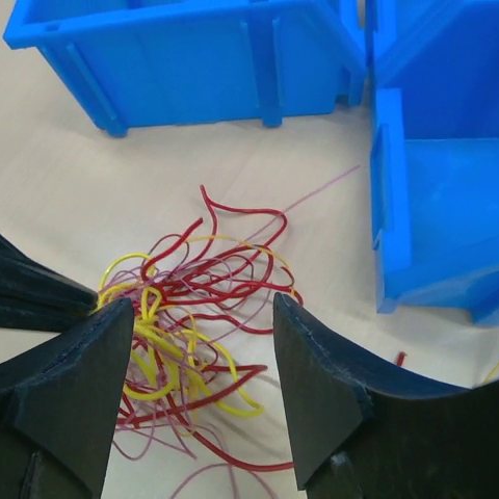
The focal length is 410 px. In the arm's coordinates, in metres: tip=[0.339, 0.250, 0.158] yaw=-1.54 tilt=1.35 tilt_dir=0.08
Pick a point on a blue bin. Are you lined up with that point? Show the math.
Blue bin: pixel (143, 62)
Spot straight below the gripper: (250, 372)
Error right in the image ≈ -0.056 m
Error up in the image ≈ 0.204 m
Image right, in the arm's axes = (cos(yaw), sin(yaw)) = (cos(-1.54), sin(-1.54)) = (0.031, -1.000)
Image up, in the arm's axes = (-sin(yaw), cos(yaw)) = (1.000, 0.031)
Move = error right * image right + error up * image up = -0.056 * (0.031, -1.000) + 0.204 * (1.000, 0.031) = (0.202, 0.062) m
Target = tip + move = (0.339, 0.250) + (0.202, 0.062) = (0.541, 0.312) m
Length of the move = sqrt(0.202^2 + 0.062^2) = 0.211 m
Lined up (within 0.02 m)? 0.211 >= 0.02, so no
